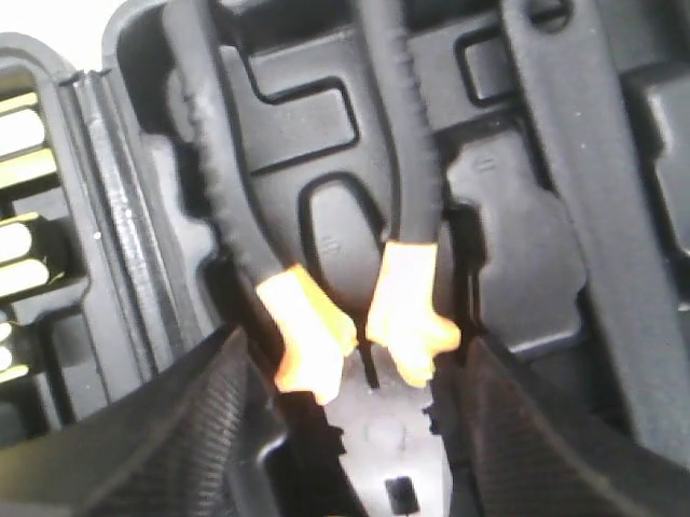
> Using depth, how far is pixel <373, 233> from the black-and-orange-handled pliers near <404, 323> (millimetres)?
24
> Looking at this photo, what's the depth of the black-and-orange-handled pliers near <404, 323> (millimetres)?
117
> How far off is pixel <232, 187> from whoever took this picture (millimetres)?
115
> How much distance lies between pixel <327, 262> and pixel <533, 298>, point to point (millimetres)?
49
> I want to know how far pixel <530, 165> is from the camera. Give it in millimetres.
126
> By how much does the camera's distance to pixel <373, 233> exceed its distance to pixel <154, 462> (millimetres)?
62
